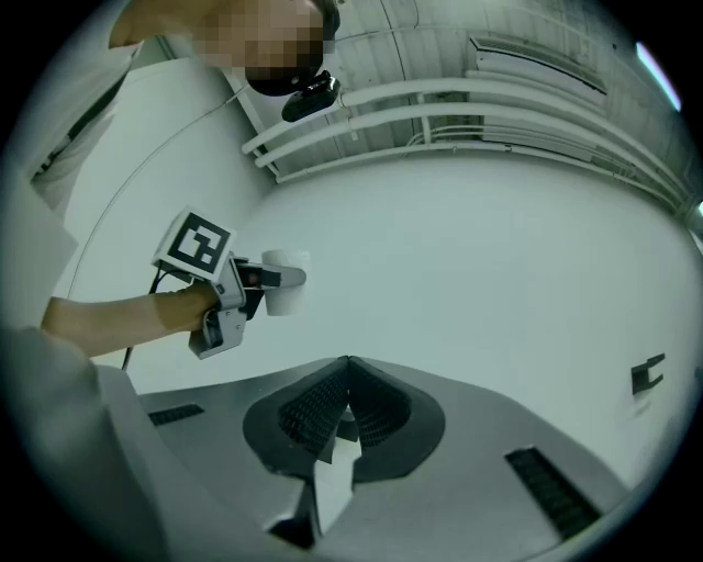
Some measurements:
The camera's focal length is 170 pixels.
**Next: the spot at pixel (317, 284) or the spot at pixel (352, 214), which is closer to the camera?**
spot at pixel (317, 284)

**depth from camera for the spot at pixel (235, 182)
Report lengths in centimeters. Number only.**
103.0

**Can you see whether the spot at pixel (390, 171) or the spot at pixel (320, 327) is farther from the camera?**
spot at pixel (390, 171)

**i need the depth for the spot at pixel (347, 181)
Report lengths in centimeters. Number only.**
102.4

**Could you estimate how far the spot at pixel (363, 263) is from the camera in centimeters? Number only.**
60.9

